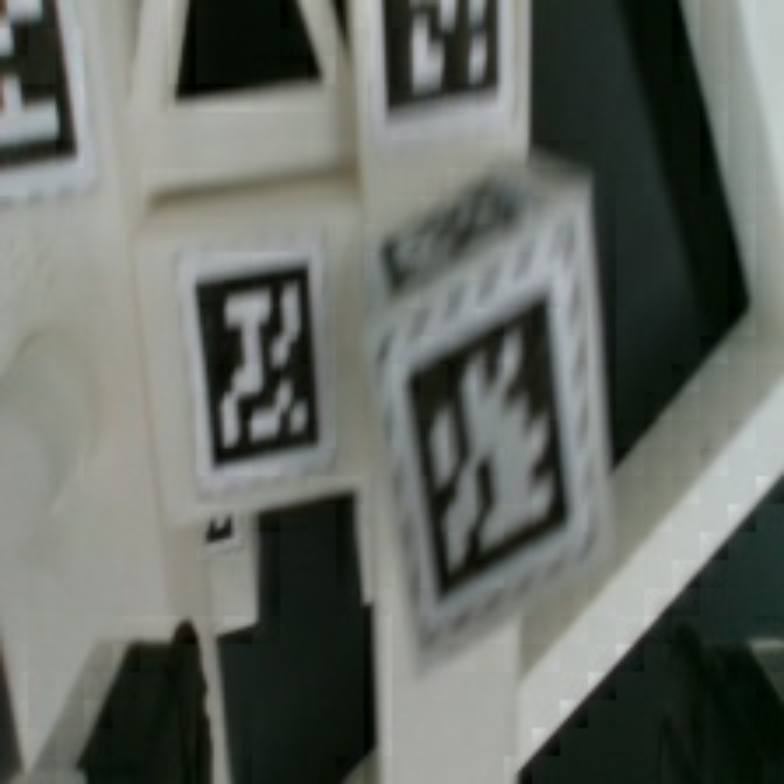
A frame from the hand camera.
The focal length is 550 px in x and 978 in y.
<question>If a zoomed-in crop is centered on the square tag located at [253, 323] and I want it on the tagged block located at [484, 348] instead, which way do I slide the crop, left or right?</question>
<answer>right</answer>
<question>Leave the rightmost of the two items and take the other. Which one gets taken, the square tag located at [253, 323] or the tagged block located at [484, 348]?</question>
<answer>the square tag</answer>
